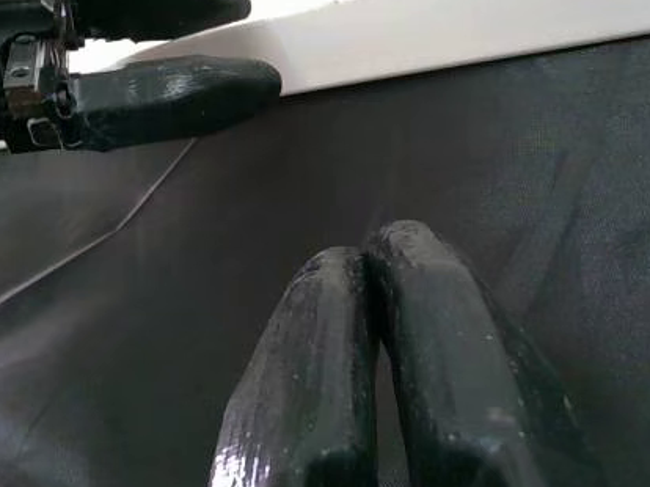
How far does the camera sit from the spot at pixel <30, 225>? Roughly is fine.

Approx. 0.28 meters.

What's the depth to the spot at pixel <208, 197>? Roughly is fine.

Approx. 0.22 meters.

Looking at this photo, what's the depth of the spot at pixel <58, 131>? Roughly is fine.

Approx. 0.19 meters.

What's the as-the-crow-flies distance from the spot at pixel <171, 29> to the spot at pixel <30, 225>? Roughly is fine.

Approx. 0.11 meters.

